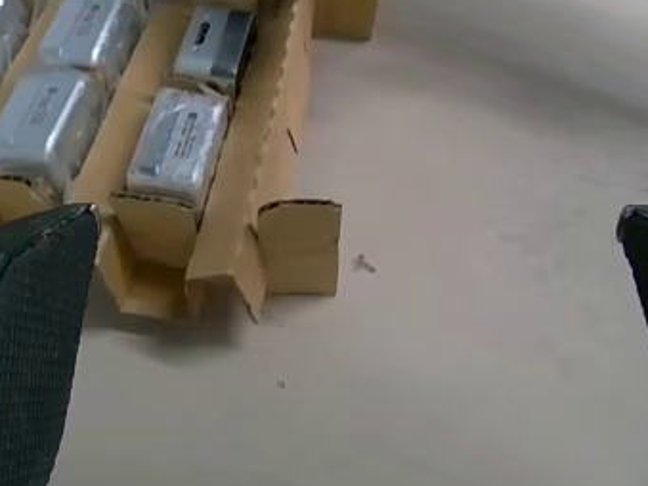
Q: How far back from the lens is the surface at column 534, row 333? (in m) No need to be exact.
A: about 0.25 metres
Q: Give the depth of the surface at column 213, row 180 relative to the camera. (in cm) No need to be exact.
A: about 23 centimetres
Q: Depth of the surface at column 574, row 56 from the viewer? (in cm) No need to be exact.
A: about 32 centimetres
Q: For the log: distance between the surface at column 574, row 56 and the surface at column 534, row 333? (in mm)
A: about 138 millimetres
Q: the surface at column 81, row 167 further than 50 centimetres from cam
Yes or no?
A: no
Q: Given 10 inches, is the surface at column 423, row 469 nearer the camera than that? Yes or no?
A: yes
